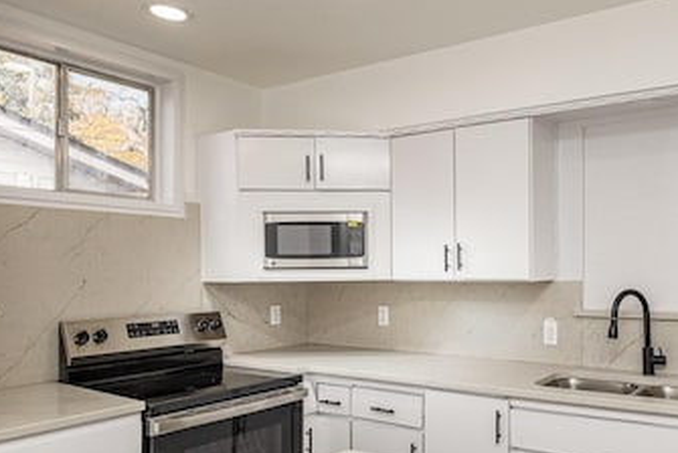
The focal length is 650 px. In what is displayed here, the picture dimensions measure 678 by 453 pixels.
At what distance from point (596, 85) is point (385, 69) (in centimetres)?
121

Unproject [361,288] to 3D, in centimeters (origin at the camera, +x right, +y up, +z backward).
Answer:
(15, -38, -396)

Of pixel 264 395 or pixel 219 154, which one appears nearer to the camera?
pixel 264 395

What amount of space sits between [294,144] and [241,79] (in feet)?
2.32

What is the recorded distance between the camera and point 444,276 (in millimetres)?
3178

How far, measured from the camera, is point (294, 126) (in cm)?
400

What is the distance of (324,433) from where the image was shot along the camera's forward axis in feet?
10.4

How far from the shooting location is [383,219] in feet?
11.2

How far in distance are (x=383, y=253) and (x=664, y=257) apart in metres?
1.39

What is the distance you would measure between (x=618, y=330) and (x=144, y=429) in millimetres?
2063

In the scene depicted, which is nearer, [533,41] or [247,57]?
[533,41]

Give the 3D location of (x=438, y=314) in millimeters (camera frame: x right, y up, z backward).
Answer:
(558, -491, -3567)

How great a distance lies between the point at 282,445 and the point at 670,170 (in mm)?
2187

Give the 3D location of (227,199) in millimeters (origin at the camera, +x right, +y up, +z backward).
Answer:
(-558, 134, -3556)

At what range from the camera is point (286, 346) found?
13.3ft

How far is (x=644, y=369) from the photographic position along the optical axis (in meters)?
2.69

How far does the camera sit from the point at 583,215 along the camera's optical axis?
306cm

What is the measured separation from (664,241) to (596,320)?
0.49m

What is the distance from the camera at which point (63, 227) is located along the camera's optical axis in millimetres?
3125

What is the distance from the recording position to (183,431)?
103 inches
